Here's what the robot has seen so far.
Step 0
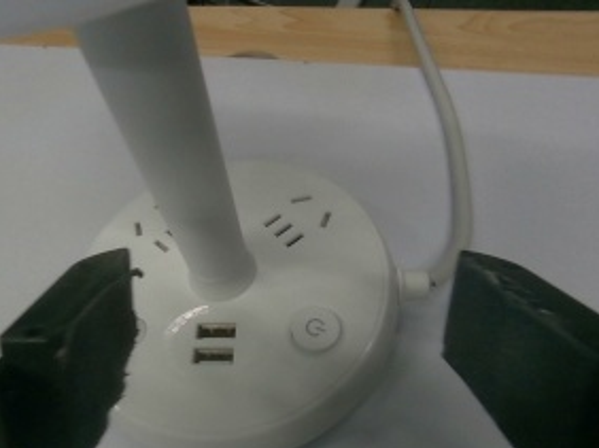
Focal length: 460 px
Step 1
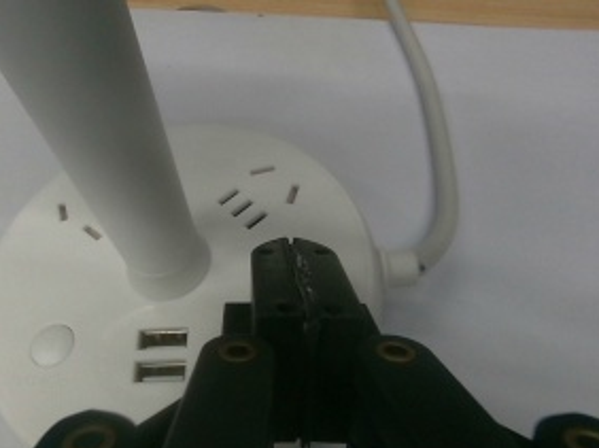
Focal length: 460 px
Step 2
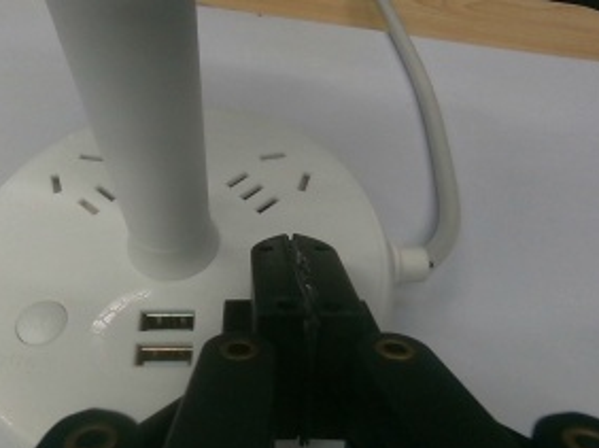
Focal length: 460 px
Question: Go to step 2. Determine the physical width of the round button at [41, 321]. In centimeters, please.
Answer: 1.3 cm

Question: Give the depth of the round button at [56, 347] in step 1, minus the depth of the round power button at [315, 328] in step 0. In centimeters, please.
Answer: -2.2 cm

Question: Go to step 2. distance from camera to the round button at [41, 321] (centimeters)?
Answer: 11.3 cm

